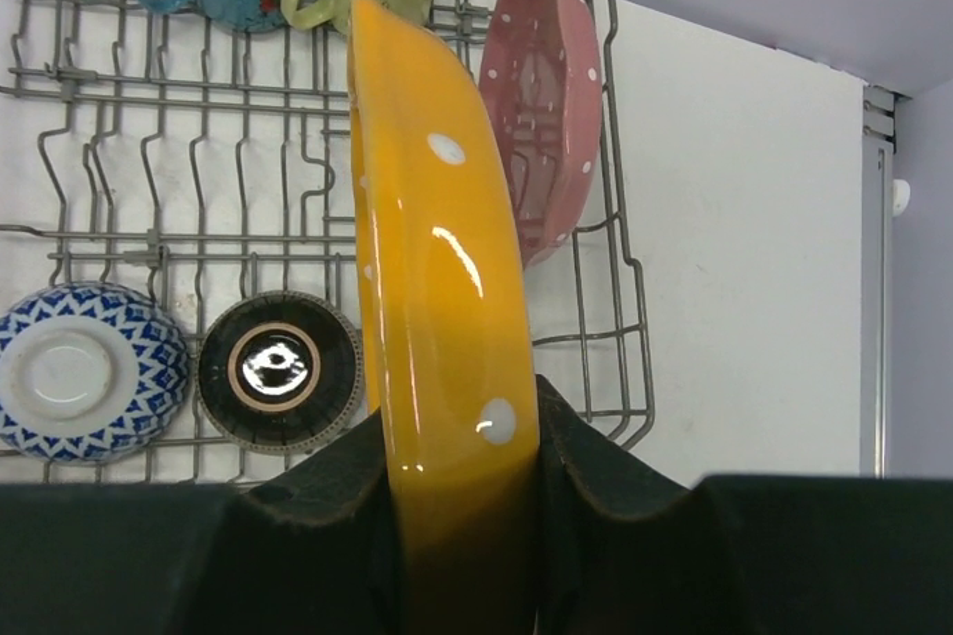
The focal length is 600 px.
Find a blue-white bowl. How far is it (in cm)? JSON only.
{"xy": [83, 360], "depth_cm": 33.3}
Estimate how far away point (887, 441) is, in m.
0.58
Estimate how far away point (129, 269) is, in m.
0.41
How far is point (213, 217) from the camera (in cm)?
43.1
